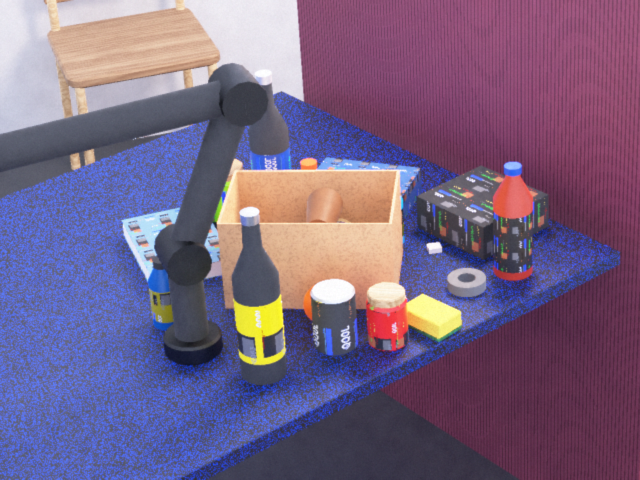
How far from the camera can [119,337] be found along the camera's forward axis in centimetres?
282.9

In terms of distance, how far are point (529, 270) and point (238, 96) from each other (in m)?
0.682

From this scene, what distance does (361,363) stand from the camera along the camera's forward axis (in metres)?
2.714

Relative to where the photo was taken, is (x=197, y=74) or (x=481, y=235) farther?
(x=197, y=74)

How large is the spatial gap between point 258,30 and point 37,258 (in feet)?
7.354

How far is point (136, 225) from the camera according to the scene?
3.109 metres

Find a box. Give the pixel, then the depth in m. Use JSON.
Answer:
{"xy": [470, 211], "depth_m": 3.002}

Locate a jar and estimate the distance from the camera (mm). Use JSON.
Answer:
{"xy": [387, 316], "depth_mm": 2699}

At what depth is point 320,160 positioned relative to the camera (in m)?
3.372

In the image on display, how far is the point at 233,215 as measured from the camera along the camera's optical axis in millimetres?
2943

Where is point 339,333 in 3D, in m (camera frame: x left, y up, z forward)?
(-0.032, -0.155, 2.711)

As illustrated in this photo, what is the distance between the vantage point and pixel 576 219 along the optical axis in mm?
3148

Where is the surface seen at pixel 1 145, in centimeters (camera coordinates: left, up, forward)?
(48.7, 14.5, 250.9)

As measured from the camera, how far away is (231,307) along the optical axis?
288.9 cm

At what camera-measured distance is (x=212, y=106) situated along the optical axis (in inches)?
100.71

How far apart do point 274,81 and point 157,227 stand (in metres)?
2.251

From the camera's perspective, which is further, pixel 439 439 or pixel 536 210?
pixel 439 439

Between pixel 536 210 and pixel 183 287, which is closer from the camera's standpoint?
pixel 183 287

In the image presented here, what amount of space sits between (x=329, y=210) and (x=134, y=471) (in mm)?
632
